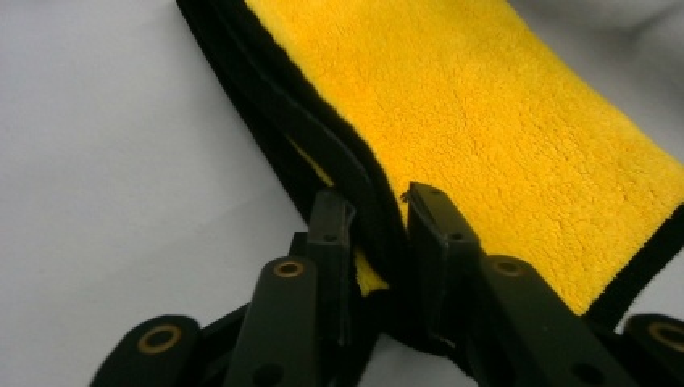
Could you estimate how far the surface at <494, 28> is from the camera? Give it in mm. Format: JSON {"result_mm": 163}
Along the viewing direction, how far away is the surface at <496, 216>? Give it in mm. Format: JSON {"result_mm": 108}
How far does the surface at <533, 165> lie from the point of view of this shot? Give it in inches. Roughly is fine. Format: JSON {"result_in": 5}
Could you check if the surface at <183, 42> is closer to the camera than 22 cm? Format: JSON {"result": true}
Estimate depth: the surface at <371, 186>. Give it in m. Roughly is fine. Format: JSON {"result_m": 0.10}
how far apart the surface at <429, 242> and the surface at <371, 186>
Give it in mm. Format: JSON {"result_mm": 27}
